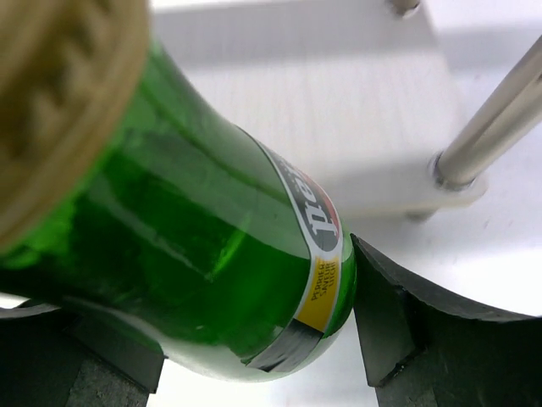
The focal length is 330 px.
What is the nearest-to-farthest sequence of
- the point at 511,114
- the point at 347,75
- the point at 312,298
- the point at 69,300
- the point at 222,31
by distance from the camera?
the point at 69,300 → the point at 312,298 → the point at 511,114 → the point at 347,75 → the point at 222,31

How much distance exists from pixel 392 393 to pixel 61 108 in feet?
0.324

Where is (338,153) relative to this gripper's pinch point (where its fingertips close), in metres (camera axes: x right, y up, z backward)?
(0.046, 0.051, -0.076)

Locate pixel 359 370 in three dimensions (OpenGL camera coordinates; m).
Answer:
(0.057, -0.118, -0.233)

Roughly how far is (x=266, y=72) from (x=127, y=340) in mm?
214

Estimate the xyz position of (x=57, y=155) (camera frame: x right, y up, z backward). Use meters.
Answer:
(-0.032, 0.007, -0.048)

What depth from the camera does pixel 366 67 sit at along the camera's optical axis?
0.252 metres

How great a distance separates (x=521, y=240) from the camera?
0.263 m

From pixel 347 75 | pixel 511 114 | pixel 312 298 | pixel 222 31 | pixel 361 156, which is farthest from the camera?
pixel 222 31

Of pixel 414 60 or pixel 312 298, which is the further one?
pixel 414 60

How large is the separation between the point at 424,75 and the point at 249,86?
0.432 feet

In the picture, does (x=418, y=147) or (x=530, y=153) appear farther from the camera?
(x=530, y=153)

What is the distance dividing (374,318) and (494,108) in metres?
0.121

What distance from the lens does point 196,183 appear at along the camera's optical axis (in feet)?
0.213

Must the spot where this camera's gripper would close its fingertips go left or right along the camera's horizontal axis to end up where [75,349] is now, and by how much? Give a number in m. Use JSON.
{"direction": "left", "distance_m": 0.037}

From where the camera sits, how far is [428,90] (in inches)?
9.54

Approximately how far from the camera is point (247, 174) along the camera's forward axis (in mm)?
77

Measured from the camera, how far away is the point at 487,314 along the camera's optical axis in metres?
0.061

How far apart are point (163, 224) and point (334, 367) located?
0.706 feet

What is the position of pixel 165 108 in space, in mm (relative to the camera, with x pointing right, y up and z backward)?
(-20, 17, -60)

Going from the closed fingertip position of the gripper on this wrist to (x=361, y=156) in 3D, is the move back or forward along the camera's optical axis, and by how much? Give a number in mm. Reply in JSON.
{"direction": "forward", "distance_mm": 74}

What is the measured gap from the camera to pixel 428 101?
0.783 ft

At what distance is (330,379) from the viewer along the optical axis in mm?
231

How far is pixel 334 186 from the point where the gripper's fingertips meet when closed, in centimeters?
8.4

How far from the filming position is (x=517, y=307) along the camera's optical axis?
24.4 centimetres
